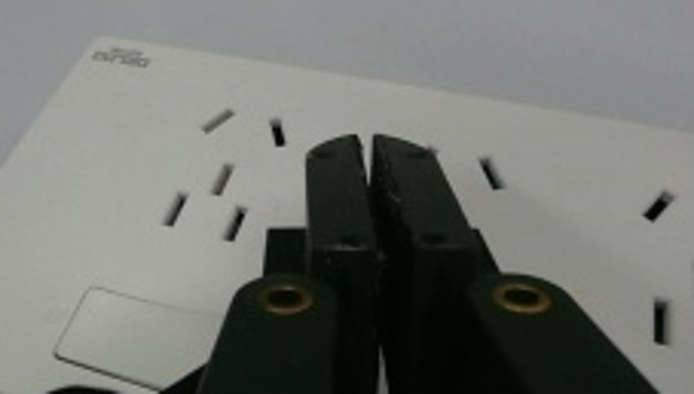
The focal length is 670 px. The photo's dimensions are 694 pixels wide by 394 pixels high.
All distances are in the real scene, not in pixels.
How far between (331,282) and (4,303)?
7.4 cm

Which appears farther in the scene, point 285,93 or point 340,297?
point 285,93

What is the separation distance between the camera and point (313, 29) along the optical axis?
0.192 meters

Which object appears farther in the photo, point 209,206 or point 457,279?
point 209,206

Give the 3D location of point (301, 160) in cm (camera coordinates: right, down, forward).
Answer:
(-0.9, -0.8, 13.3)

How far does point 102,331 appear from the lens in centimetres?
11.4

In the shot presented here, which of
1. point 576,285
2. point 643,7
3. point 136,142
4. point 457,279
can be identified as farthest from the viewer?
point 643,7

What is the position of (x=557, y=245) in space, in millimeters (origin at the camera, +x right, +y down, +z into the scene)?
(37, 8, 120)

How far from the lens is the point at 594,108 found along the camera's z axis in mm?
170

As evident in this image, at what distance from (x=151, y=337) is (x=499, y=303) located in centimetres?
6.6

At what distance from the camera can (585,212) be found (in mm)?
124

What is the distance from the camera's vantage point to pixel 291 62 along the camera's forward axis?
18.5 cm

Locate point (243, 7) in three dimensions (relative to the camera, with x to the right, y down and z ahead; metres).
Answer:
(-0.032, -0.058, 0.199)

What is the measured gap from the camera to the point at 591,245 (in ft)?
0.394

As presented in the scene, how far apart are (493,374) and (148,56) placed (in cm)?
11.7

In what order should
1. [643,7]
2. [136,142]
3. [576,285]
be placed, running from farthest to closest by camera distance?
[643,7], [136,142], [576,285]

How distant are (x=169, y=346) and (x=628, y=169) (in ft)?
0.295

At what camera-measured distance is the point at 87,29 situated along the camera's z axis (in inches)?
7.75

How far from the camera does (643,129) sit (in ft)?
0.441

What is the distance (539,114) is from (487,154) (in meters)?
0.015

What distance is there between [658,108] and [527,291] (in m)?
0.118

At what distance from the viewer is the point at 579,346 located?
0.064m

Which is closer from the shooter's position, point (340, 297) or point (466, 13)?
point (340, 297)
